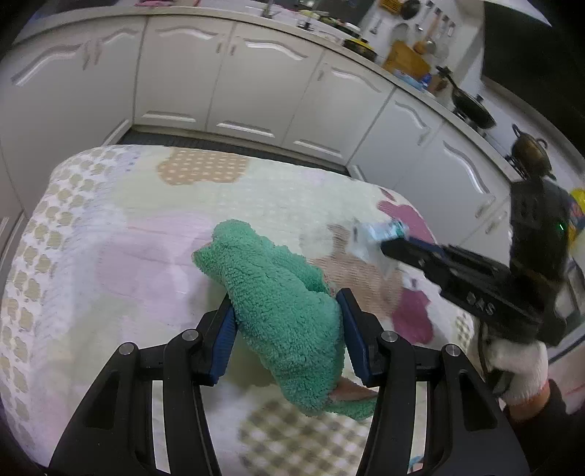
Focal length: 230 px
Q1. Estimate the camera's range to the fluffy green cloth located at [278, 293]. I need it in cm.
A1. Maybe 9.7 centimetres.

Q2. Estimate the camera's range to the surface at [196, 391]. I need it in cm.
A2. Maybe 5.3 centimetres.

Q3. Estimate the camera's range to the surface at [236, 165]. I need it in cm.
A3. Maybe 26.4 centimetres.

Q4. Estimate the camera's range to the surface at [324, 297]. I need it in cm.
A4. Maybe 10.7 centimetres.

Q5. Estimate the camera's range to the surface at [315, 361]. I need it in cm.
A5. Maybe 8.9 centimetres.

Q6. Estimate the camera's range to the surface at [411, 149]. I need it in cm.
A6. Maybe 90.5 centimetres.

